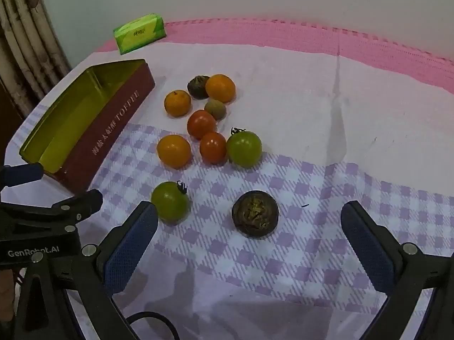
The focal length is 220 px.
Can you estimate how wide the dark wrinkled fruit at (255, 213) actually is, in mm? My estimate is 40 millimeters.
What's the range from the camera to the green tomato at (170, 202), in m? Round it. Its depth is about 0.17 meters.
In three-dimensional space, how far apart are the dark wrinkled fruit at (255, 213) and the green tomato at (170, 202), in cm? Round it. My estimate is 7 centimeters.
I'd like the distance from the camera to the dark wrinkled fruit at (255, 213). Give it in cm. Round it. Roughly 17 centimeters from the viewpoint.
